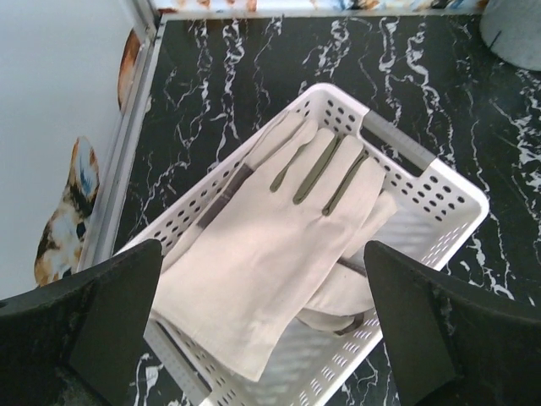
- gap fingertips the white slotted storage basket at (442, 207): 0.257 m
